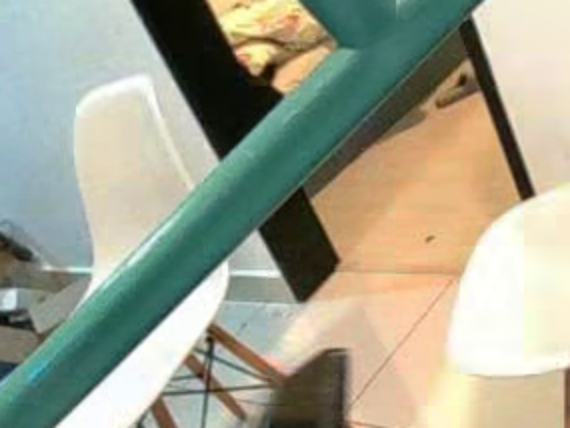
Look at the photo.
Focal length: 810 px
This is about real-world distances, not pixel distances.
The distance of the spot at 333,415 from the spot at 469,353 is about 801 millimeters.
The spot at 515,127 appears at a camera distance of 1254 millimeters.
The distance from the spot at 515,127 to the spot at 321,423 is 1227 millimeters.
The camera's distance to the spot at 321,423 comes out to 91 millimeters.
From the camera's viewpoint, the closer of the spot at 469,353 and the spot at 333,415 is the spot at 333,415.
